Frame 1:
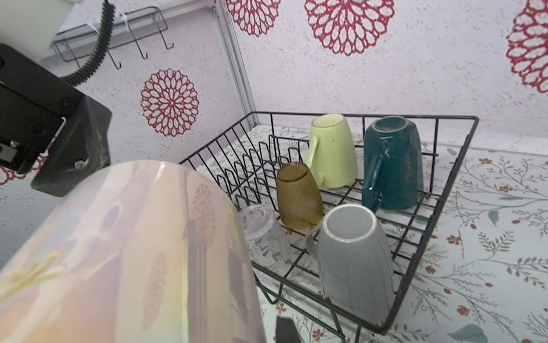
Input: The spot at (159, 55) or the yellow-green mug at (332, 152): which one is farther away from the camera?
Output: The spot at (159, 55).
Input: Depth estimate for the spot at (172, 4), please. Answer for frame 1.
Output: 708 millimeters.
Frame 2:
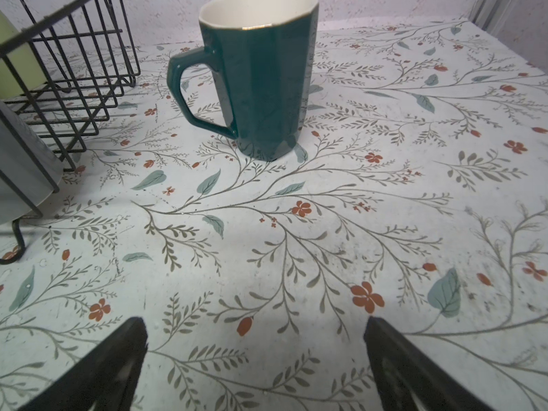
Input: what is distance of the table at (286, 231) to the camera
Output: 184 millimeters.
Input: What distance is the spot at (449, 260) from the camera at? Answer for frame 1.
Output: 374 millimeters.
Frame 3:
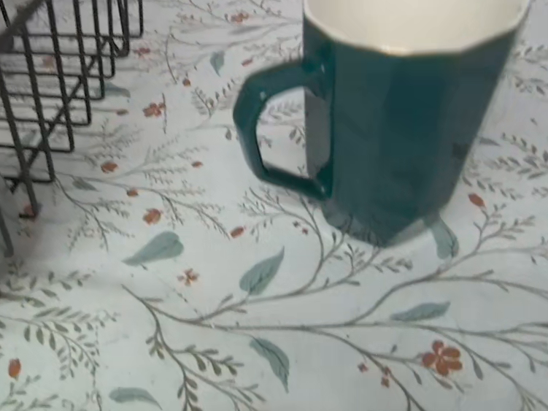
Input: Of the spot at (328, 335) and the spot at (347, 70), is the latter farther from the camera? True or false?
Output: False.
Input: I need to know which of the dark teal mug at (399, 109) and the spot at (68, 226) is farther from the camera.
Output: The spot at (68, 226).
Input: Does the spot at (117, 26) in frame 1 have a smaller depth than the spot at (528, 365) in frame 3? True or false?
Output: False.
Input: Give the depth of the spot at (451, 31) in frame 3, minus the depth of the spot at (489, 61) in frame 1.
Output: -282 millimeters.
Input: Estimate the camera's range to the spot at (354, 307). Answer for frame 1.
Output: 296 millimeters.
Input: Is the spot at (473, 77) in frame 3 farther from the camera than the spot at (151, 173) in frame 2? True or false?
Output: False.
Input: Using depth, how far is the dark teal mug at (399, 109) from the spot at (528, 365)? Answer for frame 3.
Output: 119 millimeters.
